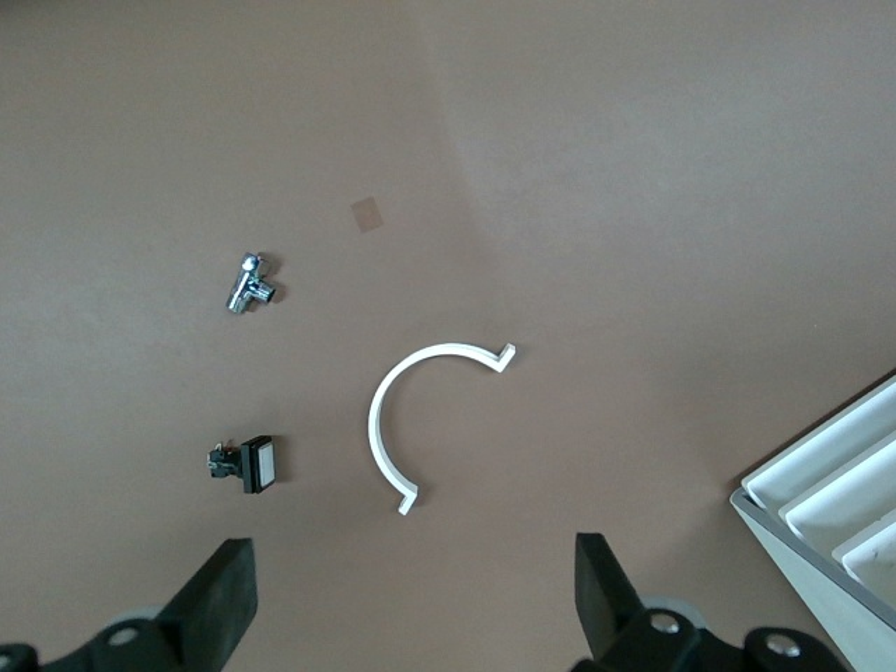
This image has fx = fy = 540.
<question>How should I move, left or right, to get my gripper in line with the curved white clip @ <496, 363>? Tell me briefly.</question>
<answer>Pretty sure it's right.</answer>
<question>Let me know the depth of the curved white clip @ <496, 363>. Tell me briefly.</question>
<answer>It's roughly 52.2 cm from the lens.</answer>
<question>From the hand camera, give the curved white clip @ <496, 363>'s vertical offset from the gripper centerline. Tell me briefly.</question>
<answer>Moving 1.0 cm up aligns it.</answer>
